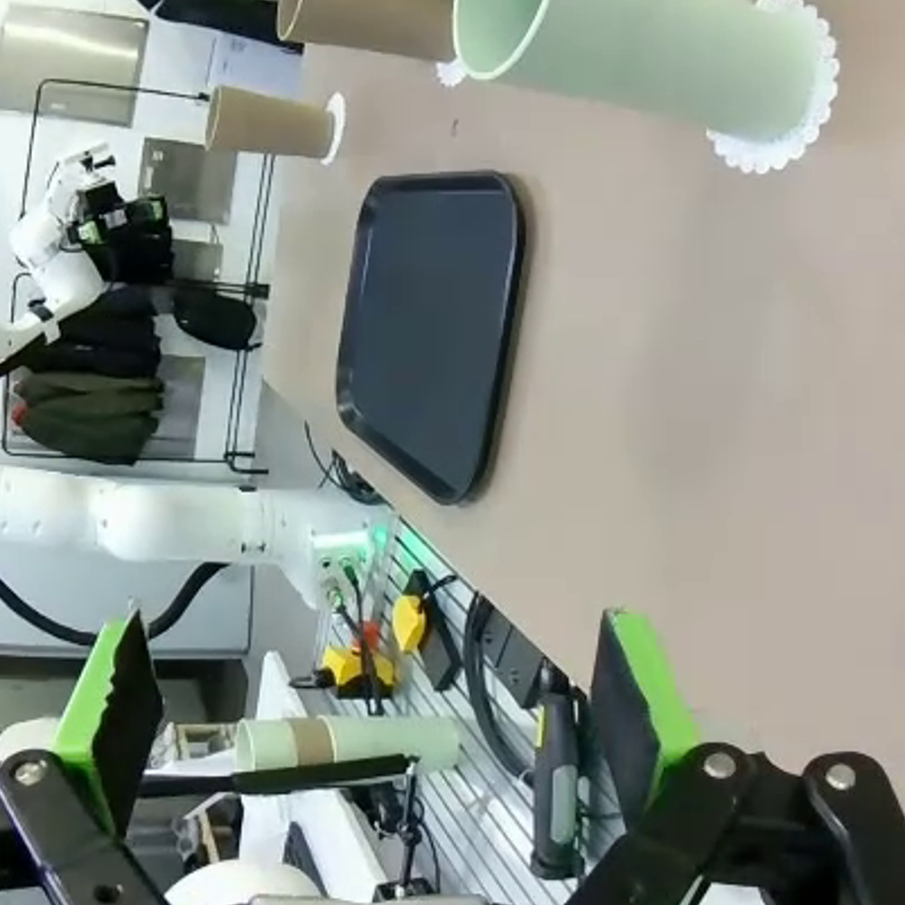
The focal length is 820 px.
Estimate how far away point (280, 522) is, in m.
1.13
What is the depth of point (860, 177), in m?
0.30
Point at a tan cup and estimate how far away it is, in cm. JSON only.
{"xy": [337, 1], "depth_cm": 62.7}
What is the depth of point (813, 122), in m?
0.33
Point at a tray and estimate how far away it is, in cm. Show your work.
Pixel: (432, 294)
Opposite edges: (406, 474), (450, 175)
Size in the image = sqrt((450 - 406)**2 + (474 - 175)**2) = 302 px
Real size ~ 26.5 cm
Distance from the camera = focal length * real size / size in the image = 820 * 26.5 / 302 = 72.0 cm
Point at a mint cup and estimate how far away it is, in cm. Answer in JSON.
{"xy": [572, 7], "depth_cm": 27.4}
